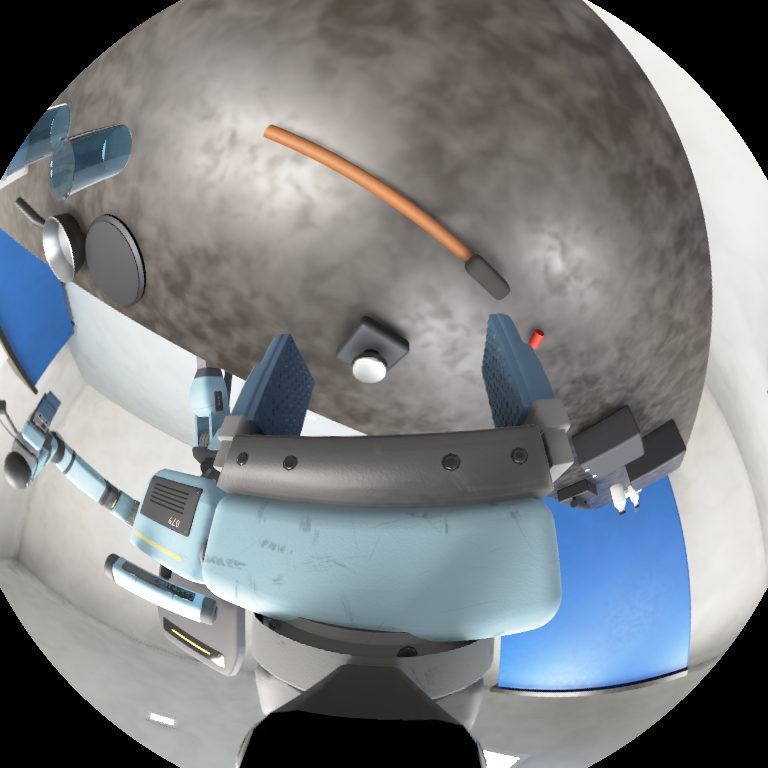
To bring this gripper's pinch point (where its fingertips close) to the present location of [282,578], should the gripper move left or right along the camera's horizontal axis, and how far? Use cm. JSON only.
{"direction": "left", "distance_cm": 2.7}

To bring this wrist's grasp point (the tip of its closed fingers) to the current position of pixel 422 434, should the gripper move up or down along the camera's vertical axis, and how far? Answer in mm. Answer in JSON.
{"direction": "down", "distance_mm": 30}

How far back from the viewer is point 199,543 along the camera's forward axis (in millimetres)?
468

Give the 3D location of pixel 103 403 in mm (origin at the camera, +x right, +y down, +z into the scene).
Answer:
(-4457, 310, 2426)

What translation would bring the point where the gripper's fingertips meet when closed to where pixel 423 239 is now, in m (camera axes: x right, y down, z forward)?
(0.040, -0.141, 0.124)

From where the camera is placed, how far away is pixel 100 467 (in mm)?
2028

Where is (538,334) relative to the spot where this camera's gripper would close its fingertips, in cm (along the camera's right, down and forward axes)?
(21.3, -5.3, 18.9)

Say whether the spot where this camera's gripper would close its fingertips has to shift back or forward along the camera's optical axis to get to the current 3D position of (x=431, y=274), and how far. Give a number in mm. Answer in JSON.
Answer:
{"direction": "forward", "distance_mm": 156}

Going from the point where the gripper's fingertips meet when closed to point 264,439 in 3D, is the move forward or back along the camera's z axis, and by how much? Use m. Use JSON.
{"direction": "back", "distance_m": 0.056}

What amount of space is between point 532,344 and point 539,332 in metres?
0.02

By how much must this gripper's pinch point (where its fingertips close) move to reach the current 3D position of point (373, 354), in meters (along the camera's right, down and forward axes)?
(-0.016, -0.020, 0.194)

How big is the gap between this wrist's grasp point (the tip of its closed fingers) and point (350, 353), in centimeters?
23.3

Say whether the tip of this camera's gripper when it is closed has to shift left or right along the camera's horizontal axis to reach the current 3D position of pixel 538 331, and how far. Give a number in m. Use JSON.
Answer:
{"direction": "right", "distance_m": 0.217}

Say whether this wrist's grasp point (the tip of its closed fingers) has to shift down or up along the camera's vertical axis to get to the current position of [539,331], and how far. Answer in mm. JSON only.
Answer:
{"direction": "up", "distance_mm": 59}

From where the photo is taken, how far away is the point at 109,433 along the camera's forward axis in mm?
2344

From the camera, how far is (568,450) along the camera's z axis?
62 mm

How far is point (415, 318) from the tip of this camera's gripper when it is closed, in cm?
22.1

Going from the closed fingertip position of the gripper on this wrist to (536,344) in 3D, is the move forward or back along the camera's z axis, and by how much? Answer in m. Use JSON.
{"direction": "forward", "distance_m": 0.201}
